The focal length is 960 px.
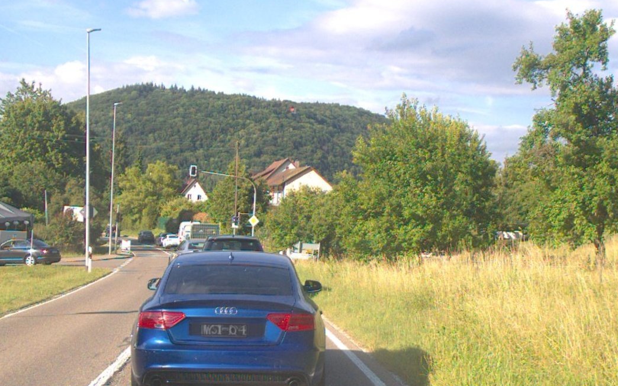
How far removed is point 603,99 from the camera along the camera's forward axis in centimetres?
3203

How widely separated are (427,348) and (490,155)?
38065 mm

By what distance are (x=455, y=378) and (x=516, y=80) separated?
23947 millimetres

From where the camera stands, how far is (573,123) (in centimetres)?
3013

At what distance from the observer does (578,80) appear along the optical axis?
3173 cm

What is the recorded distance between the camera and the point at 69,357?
12.2 metres

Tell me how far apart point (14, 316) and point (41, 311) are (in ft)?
3.71

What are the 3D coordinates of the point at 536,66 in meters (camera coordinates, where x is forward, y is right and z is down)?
(31.87, 7.44, -3.94)

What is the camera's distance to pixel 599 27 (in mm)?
31502

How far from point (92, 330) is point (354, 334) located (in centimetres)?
441

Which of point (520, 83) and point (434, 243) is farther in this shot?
point (434, 243)

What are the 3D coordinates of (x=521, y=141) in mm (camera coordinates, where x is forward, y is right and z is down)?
(31130, 6820, -1557)

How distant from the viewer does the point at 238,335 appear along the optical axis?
810cm

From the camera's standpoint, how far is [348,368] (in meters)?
11.6

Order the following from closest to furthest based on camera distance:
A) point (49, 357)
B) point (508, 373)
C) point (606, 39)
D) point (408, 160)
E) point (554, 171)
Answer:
point (508, 373) → point (49, 357) → point (606, 39) → point (554, 171) → point (408, 160)

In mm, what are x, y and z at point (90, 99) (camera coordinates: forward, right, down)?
(42096, -9647, -3943)

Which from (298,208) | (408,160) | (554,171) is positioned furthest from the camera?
(298,208)

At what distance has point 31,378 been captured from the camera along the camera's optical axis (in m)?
10.4

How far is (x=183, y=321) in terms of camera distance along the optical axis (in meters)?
8.00

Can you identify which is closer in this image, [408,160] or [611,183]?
[611,183]

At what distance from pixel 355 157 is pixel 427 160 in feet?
9.71

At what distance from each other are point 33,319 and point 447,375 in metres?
10.7

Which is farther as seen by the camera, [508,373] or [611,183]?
[611,183]
